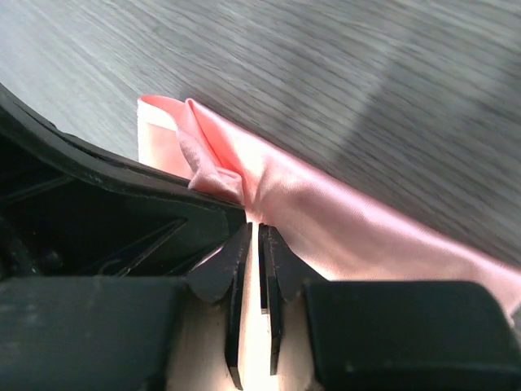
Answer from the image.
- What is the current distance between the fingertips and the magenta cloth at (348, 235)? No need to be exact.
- Approx. 5 cm
